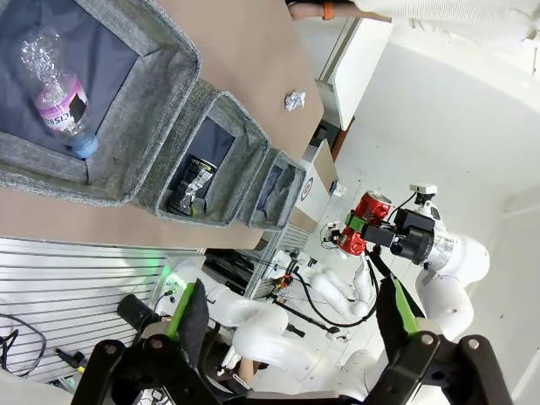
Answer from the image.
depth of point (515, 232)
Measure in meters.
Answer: 2.68
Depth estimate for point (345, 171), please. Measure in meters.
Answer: 3.67
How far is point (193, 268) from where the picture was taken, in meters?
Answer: 1.01
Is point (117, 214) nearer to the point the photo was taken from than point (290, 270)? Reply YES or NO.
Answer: YES.
